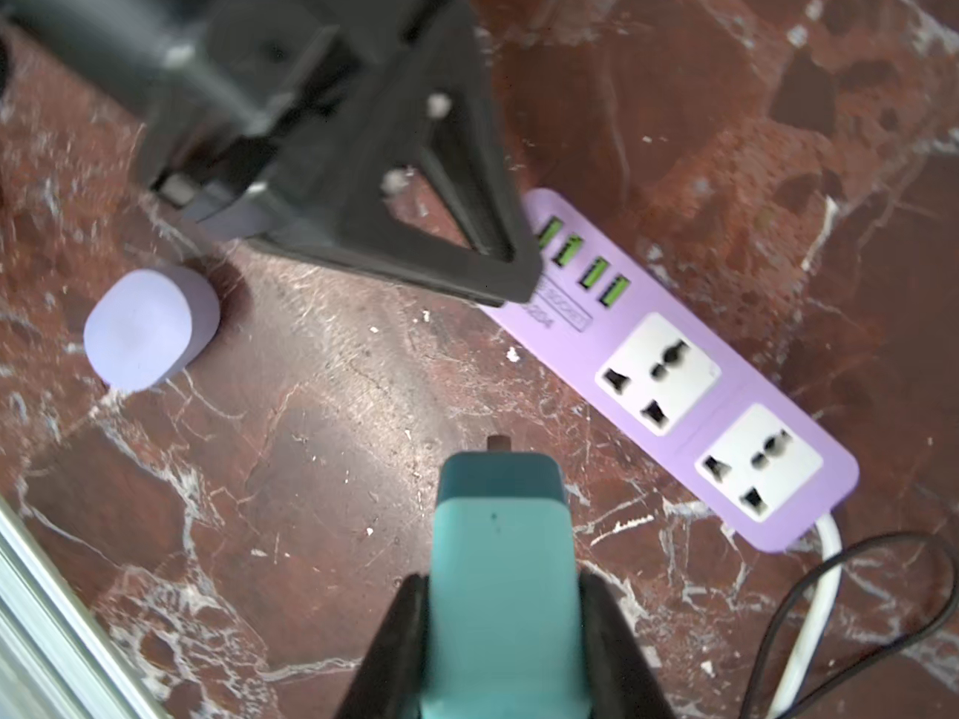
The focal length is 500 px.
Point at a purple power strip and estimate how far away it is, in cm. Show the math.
Location: (567, 326)
Endpoints: (616, 425), (704, 325)
Size in the image = √((704 − 616)² + (425 − 325)²) = 133 px
Physical size ≈ 4.8 cm
Distance = focal length × physical size / size in the image = 500 × 4.8 / 133 = 18.0 cm
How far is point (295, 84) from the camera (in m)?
0.072
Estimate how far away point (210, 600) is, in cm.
27.4
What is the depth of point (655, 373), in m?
0.190
